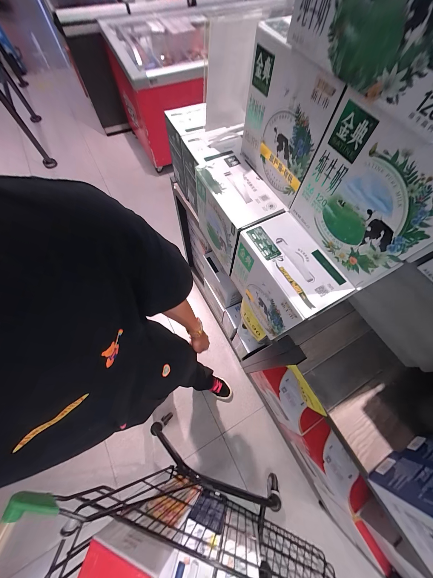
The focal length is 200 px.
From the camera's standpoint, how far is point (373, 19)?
0.237 meters

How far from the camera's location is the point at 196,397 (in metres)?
1.213

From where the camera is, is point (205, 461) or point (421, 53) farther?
point (205, 461)

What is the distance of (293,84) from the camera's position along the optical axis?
36.3 centimetres

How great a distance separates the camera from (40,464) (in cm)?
24.6

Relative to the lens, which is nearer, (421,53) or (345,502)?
(421,53)

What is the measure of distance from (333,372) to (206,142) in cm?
73.5

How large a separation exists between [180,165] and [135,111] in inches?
54.86

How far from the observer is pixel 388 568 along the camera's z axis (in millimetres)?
651

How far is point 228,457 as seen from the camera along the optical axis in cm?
110.6

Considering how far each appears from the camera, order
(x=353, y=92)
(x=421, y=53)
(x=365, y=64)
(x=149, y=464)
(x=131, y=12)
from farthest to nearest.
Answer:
(x=131, y=12)
(x=149, y=464)
(x=353, y=92)
(x=365, y=64)
(x=421, y=53)

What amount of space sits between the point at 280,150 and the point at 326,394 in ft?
1.975

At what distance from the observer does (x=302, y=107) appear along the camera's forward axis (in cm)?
35.4

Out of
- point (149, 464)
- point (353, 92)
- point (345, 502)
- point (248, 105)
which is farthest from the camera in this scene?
point (149, 464)

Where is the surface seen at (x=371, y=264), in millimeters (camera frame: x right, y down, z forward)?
(274, -43, 360)

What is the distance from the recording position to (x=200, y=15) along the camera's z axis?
4.976 feet

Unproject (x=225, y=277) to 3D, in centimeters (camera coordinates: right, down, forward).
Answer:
(4.2, -5.0, 91.7)

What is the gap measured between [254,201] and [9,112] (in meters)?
2.230

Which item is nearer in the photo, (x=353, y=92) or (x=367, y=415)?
(x=353, y=92)

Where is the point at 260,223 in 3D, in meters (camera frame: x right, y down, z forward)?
(0.101, -0.151, 0.468)

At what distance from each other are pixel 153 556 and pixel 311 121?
90.0 centimetres

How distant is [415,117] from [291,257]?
253 mm

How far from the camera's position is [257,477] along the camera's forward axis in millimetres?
1057
